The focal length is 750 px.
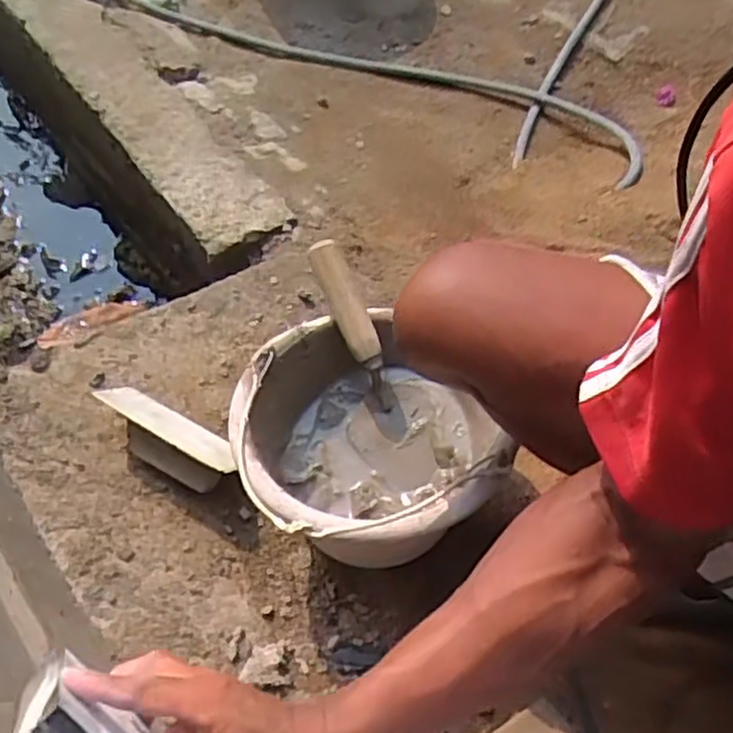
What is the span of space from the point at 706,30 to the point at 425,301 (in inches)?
39.38

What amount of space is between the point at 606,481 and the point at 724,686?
32.6 cm

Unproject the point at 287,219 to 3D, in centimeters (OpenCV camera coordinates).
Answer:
(-10.8, -20.3, 102.5)

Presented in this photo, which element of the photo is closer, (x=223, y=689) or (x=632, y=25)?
(x=223, y=689)

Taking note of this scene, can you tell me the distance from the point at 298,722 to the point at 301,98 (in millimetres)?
1012

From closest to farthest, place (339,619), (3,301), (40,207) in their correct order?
(339,619) → (3,301) → (40,207)

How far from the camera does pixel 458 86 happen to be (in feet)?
3.964

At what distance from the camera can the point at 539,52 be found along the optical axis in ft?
4.015

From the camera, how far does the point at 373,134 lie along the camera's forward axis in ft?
3.856

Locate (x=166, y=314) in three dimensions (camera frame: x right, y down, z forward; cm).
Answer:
(-23.8, -6.2, 88.6)

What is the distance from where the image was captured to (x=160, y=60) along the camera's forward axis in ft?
3.952

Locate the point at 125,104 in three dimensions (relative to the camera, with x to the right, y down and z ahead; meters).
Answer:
(-0.359, -0.390, 1.112)

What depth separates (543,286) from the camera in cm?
50.6

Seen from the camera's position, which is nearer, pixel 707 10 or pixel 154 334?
pixel 154 334

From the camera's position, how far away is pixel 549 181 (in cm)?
108.9

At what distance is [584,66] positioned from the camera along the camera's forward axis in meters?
1.213

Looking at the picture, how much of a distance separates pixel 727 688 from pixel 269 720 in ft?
1.383

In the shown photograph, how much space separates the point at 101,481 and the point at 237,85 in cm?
74.2

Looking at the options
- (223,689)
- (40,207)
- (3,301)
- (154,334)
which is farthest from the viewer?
(40,207)

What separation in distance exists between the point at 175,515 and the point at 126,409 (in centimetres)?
11.8

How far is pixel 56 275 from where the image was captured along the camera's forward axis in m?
1.428

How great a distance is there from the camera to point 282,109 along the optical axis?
1.194 meters

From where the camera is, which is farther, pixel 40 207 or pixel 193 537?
pixel 40 207
